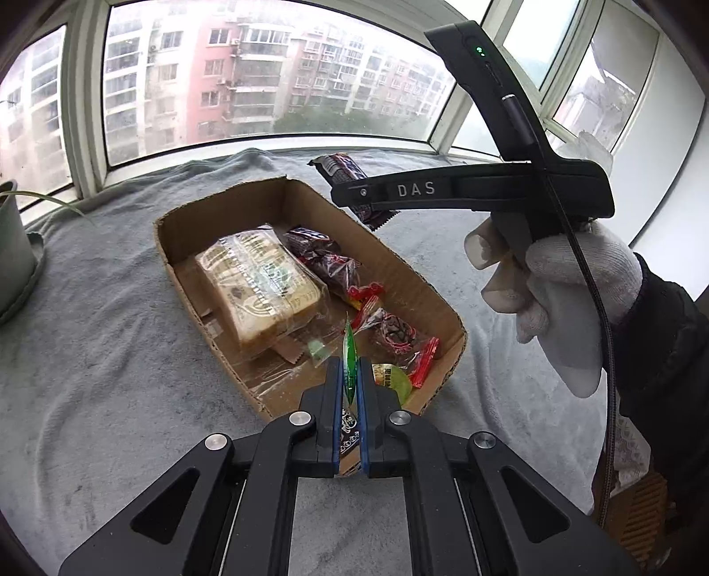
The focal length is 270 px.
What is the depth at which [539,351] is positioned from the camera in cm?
32.4

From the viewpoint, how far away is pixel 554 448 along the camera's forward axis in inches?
8.92

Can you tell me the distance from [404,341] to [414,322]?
1.60 inches

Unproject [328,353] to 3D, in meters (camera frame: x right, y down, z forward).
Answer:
(-0.018, 0.048, 0.221)

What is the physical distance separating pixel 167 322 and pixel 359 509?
0.224 m

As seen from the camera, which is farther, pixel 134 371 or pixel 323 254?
pixel 323 254

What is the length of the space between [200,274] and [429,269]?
27.8 centimetres

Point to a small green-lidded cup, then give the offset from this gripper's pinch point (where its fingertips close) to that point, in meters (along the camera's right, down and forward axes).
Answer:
(392,377), offset (0.034, 0.030, 0.074)

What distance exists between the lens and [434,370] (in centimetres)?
21.9

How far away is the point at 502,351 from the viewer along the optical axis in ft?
0.972

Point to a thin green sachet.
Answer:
[349, 355]

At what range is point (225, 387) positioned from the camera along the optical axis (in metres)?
0.191

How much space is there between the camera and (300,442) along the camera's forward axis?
6.9cm

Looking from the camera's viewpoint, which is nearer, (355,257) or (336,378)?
(336,378)

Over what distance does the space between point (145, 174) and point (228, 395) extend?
14.51 inches

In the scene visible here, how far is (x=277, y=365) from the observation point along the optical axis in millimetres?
211

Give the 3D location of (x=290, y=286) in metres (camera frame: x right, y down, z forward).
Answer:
(-0.047, -0.007, 0.214)

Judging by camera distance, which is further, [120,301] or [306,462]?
[120,301]

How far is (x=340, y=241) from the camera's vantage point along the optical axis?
282 mm
